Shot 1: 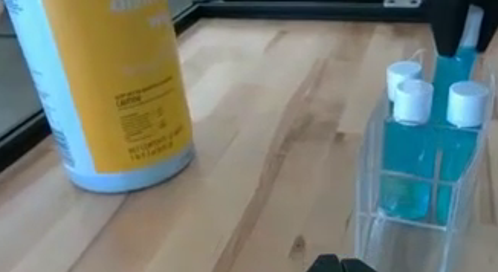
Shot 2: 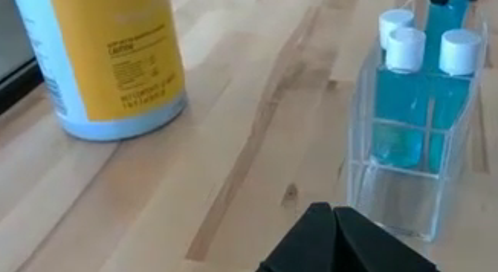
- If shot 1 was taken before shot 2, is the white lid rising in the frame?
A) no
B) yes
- B
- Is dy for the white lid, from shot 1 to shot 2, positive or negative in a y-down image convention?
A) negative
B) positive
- A
